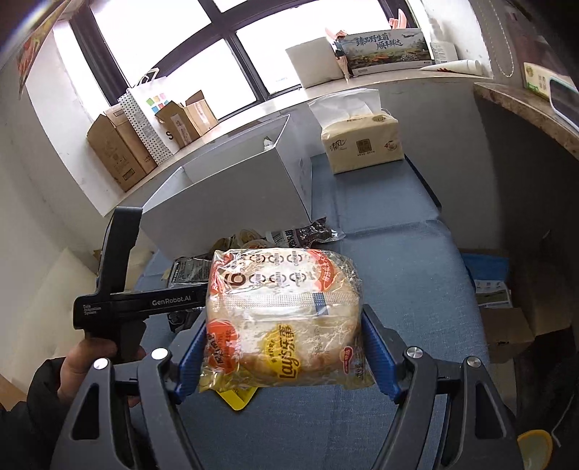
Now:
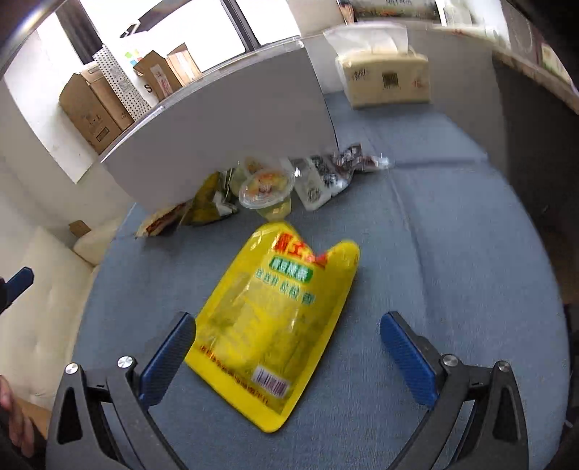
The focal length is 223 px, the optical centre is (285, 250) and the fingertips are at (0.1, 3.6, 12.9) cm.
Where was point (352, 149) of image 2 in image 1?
[317, 223]
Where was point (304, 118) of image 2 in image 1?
[281, 202]
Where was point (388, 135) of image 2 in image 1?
[352, 206]
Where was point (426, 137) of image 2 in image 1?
[386, 204]
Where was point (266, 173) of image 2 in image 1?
[253, 244]
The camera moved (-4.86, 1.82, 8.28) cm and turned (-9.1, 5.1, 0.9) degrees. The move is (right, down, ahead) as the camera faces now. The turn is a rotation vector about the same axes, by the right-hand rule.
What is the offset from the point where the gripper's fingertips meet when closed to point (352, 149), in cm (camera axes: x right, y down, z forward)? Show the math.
Same point in image 1: (317, 223)
Lens distortion: too large to triangulate
Depth by eye ≈ 19.1 cm
Right of the camera ≈ 6.5 cm
Down from the camera ≈ -9.6 cm
Offset = (right, down, depth) - fingertips = (6.5, -9.6, 19.1) - (0.1, 3.6, 12.9) = (6.4, -13.2, 6.2) cm
If I closed now, would that point be between the fingertips? no
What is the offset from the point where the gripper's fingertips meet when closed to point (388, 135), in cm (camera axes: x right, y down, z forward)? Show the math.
Same point in image 1: (352, 206)
Lens distortion: too large to triangulate
Depth by eye ≈ 20.5 cm
Right of the camera ≈ 11.5 cm
Down from the camera ≈ -12.8 cm
Offset = (right, down, depth) - fingertips = (11.5, -12.8, 20.5) - (0.1, 3.6, 12.9) = (11.4, -16.4, 7.6) cm
If I closed now, would that point be between the fingertips? no
